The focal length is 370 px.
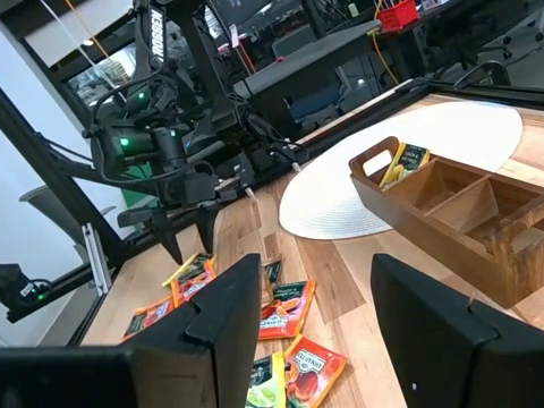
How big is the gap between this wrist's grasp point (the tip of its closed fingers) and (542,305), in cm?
22.4

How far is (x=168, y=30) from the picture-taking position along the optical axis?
0.639 m

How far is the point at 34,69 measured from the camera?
3.562 meters

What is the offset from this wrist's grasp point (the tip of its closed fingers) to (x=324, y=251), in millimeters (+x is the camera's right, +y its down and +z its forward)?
(48, 37, 330)

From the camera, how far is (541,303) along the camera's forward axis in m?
0.246

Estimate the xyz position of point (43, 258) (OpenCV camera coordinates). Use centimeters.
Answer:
(-161.6, 39.0, 266.5)

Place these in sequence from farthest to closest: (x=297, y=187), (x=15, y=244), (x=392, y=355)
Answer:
1. (x=15, y=244)
2. (x=297, y=187)
3. (x=392, y=355)

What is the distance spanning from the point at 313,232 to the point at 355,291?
0.145 meters

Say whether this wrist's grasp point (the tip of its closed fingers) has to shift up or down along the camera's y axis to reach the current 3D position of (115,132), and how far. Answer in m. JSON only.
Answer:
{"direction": "up", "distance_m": 0.115}

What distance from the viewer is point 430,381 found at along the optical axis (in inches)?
2.82

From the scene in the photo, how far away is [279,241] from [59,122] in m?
3.594

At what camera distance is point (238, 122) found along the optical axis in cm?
68.7

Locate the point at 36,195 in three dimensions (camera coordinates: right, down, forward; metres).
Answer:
(-1.327, -0.048, 2.128)

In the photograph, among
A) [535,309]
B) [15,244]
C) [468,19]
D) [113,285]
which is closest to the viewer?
[535,309]

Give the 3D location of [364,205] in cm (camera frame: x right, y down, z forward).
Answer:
(11.7, 0.2, 46.2)

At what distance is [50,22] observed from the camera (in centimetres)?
359.3

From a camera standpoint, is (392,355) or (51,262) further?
(51,262)

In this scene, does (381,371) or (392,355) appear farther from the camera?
(381,371)

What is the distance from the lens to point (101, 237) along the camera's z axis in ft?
2.588

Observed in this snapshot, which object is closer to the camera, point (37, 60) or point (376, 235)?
point (376, 235)

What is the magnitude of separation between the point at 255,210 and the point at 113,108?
27.9 centimetres

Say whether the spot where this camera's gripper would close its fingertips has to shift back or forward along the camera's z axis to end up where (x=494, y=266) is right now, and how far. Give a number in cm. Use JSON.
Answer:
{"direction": "forward", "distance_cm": 13.5}

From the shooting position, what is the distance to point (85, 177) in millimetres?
737

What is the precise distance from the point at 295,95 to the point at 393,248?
79.2cm

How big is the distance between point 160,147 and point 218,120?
0.567 feet

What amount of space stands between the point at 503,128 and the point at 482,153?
59mm

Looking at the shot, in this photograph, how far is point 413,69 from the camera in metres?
3.077
